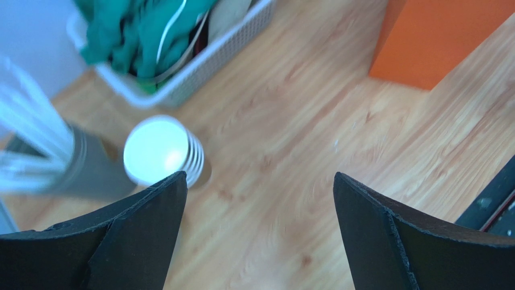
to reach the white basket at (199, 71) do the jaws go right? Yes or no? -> No
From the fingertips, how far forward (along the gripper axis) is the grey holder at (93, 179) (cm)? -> 12.2cm forward.
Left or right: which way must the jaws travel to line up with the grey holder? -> left
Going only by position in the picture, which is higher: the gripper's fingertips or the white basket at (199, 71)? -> The white basket at (199, 71).
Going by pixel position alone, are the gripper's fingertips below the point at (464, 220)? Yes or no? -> No.
